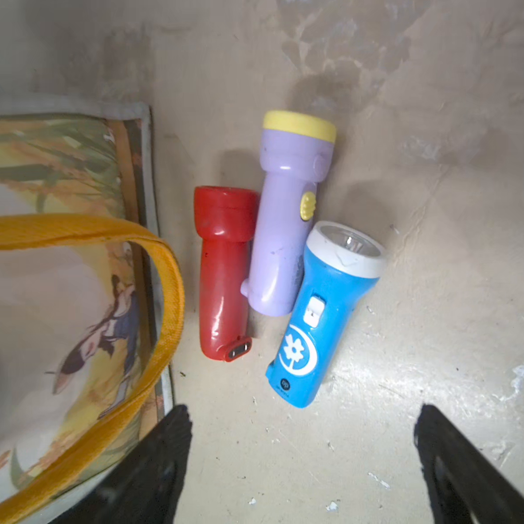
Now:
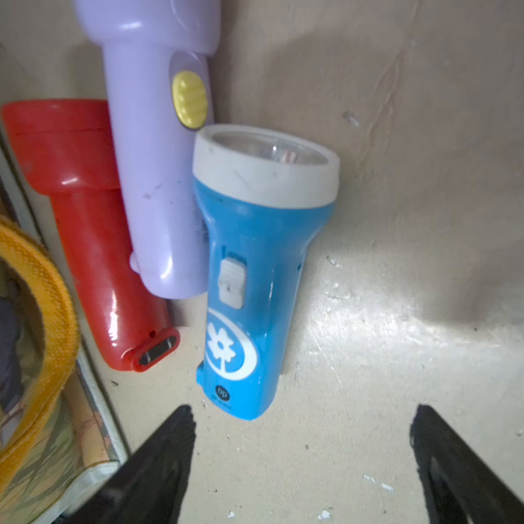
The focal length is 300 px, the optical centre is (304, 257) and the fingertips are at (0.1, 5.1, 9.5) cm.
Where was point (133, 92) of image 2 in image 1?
[277, 198]
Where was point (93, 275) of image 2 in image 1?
[215, 290]
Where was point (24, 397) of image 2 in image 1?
[133, 367]
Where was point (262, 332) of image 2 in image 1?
[324, 346]
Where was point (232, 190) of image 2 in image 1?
[331, 262]
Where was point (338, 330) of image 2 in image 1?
[367, 356]
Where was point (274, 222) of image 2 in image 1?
[346, 281]
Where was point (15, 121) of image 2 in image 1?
[204, 197]
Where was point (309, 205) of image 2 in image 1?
[368, 276]
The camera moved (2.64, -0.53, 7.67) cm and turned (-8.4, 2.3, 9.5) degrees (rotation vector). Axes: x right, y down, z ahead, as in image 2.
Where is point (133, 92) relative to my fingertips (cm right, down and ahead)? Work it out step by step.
Same point in image 1: (277, 198)
Lens distortion: small
Without the rotation = (277, 198) rotated by (8.4, -2.3, -9.5) degrees = (250, 157)
Parallax in x = 250 − 133 = 117 px
Pixels from centre = 250 − 304 = -54 px
Depth = (focal length × move right − pixels from centre × move ahead) ÷ parallax = (300 × 2.64 − (-54) × 7.67) ÷ 117 = (792 − (-414.18)) ÷ 117 = 1206.18 ÷ 117 = 10.3 cm
Right of the camera ≈ -5.9 cm
Down from the camera ≈ -5.3 cm
Offset = (right, down, depth) − fingertips = (-5.9, -5.3, 10.3) − (0.1, 5.1, 9.5) = (-6.0, -10.4, 0.8) cm
If I closed now, would that point be between the fingertips? no
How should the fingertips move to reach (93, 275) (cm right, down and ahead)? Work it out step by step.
Same point in image 1: (215, 290)
Lens distortion: small
Without the rotation = (215, 290) rotated by (8.4, -2.3, -9.5) degrees = (206, 261)
Parallax in x = 206 − 93 = 113 px
Pixels from centre = 206 − 304 = -98 px
Depth = (focal length × move right − pixels from centre × move ahead) ÷ parallax = (300 × 2.64 − (-98) × 7.67) ÷ 113 = (792 − (-751.66)) ÷ 113 = 1543.66 ÷ 113 = 13.7 cm
Right of the camera = (x − centre x) × depth ÷ focal length = (93 − 304) × 13.7 ÷ 300 = -9.6 cm
Down from the camera = (y − centre y) × depth ÷ focal length = (275 − 257) × 13.7 ÷ 300 = 0.8 cm
Offset = (right, down, depth) − fingertips = (-9.6, 0.8, 13.7) − (0.1, 5.1, 9.5) = (-9.7, -4.3, 4.2) cm
If I closed now, would that point be between the fingertips? no
